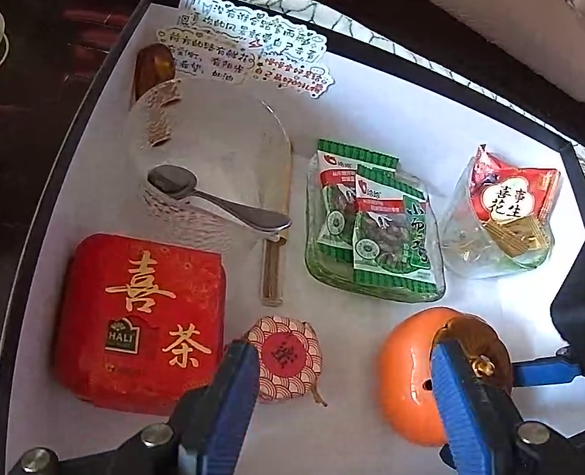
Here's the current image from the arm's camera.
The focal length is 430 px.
From this vantage point, how far off is the point at <89, 180> in cm? -> 19 centimeters.
which one is more distant the point at <257, 69> or the point at <261, 166> -> The point at <261, 166>.
What's the depth to the point at <376, 298> in cm? -> 29 centimeters.
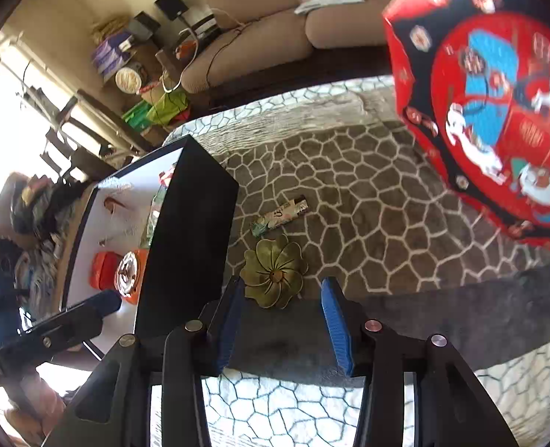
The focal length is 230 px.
From this vantage point, how far off is the point at <379, 42> in cm? -> 53 centimeters.
which one is more distant the point at <186, 263> or the point at <443, 350> -> The point at <186, 263>.
What's the depth to the point at <269, 296> in cm? -> 26 centimeters.
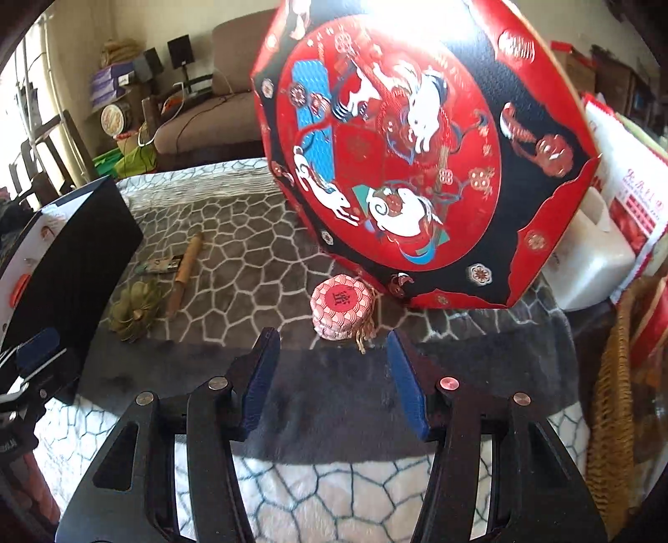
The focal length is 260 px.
From this vantage point, how far off is the point at <167, 235> in cm? -> 31 centimeters.
which one is more distant the point at <190, 130> or the point at <482, 115> -> The point at <190, 130>.
What's the depth to the point at <311, 256> in cm? -> 27 centimeters.
